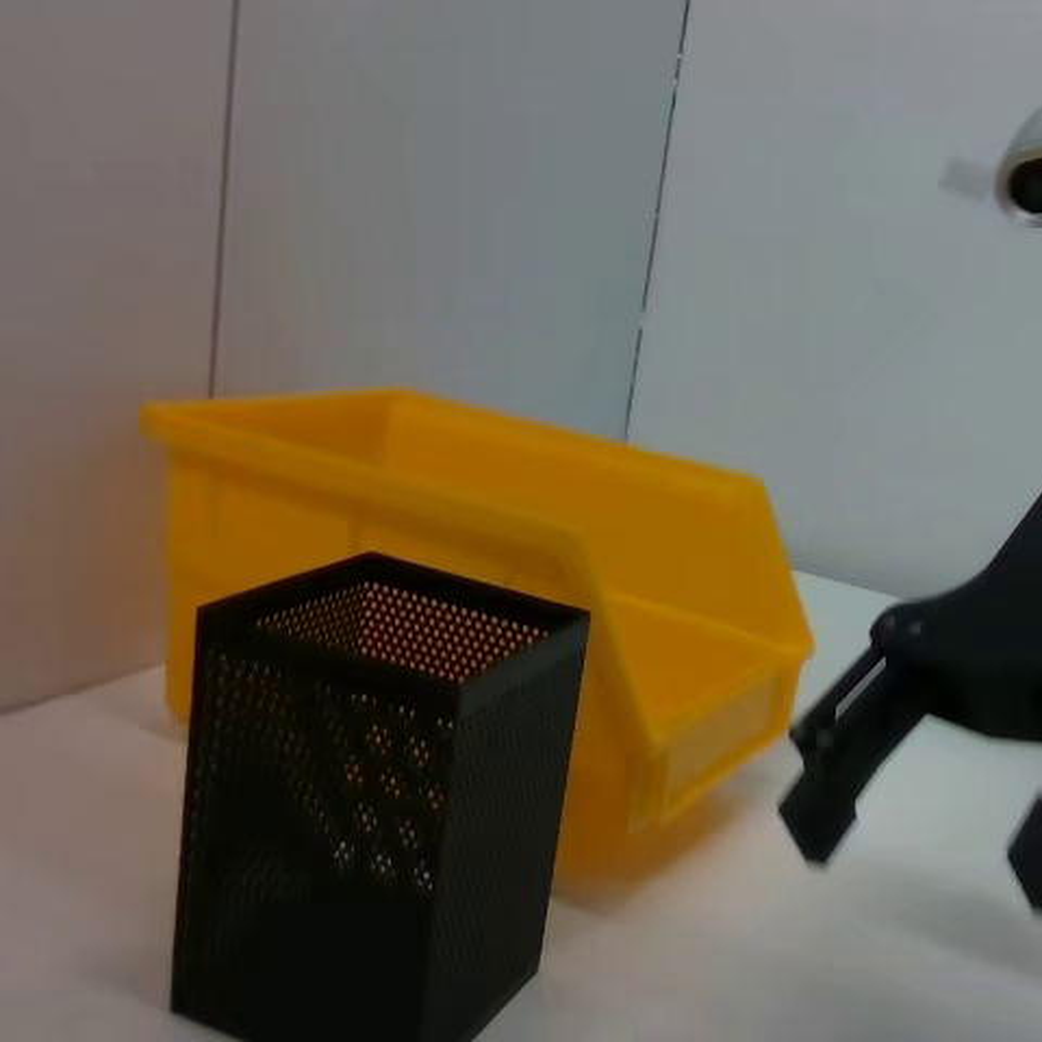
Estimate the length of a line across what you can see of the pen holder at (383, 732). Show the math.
Actual size ≈ 9.3 cm
Edge pixels: (188, 789), (558, 816)
Apparent size = √((558 − 188)² + (816 − 789)²) = 371 px
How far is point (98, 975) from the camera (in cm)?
34.7
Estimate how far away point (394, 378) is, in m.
0.651
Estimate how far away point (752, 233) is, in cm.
85.9
